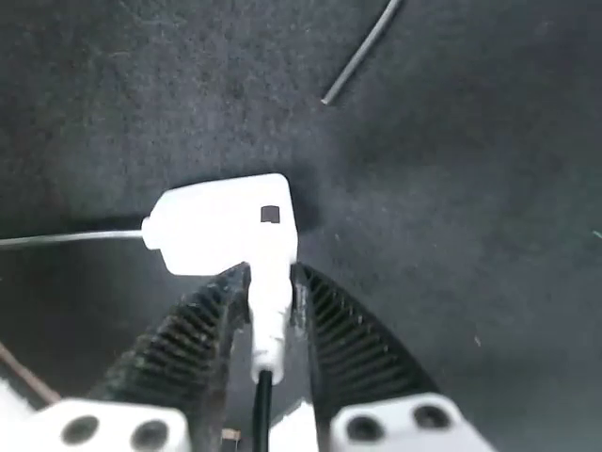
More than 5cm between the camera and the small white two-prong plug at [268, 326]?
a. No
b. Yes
b
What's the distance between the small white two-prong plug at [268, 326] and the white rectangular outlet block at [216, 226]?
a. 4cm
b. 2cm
a
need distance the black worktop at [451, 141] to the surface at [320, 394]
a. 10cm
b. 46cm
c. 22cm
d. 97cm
a
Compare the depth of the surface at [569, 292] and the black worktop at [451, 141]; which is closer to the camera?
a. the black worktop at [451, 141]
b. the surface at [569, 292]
a
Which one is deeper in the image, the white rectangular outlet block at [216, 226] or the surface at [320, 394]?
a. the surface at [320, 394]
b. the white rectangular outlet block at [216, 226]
b
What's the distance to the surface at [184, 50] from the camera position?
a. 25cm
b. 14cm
b
